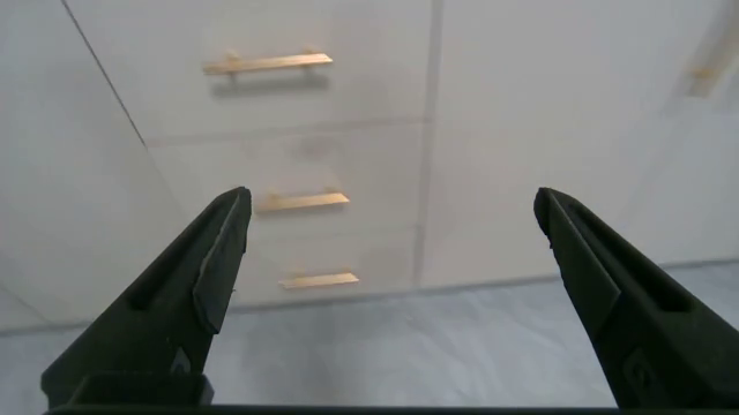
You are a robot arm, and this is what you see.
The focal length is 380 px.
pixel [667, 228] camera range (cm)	84
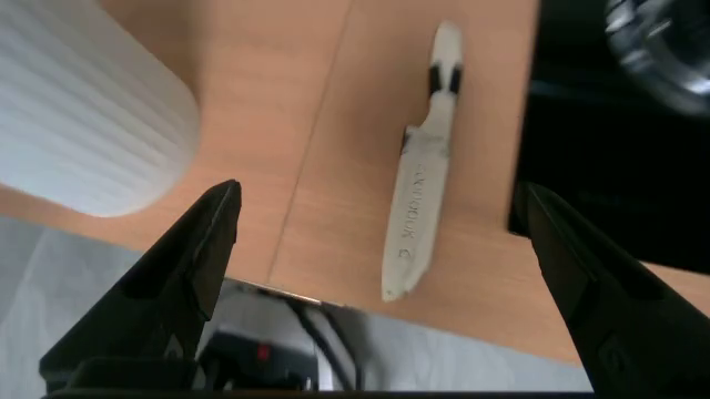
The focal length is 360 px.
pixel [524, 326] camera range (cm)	28
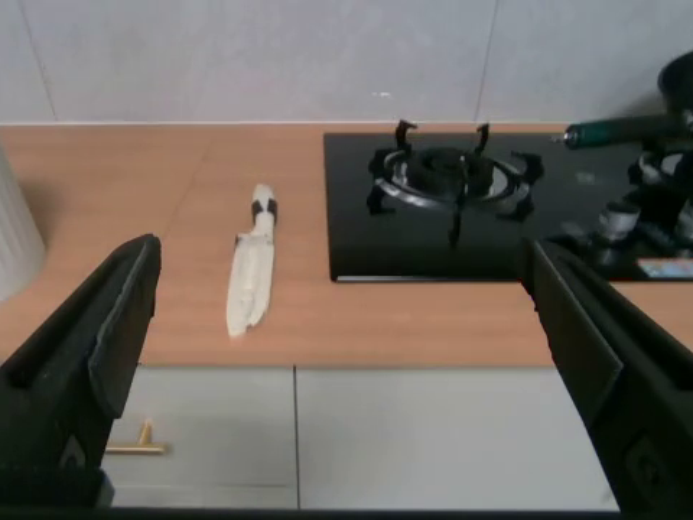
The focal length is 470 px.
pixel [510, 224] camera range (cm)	55
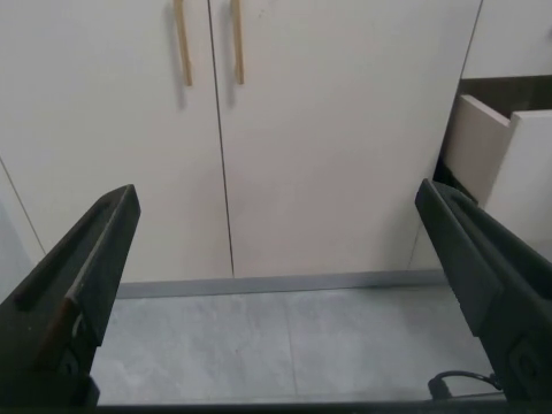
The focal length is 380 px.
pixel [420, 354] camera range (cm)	85
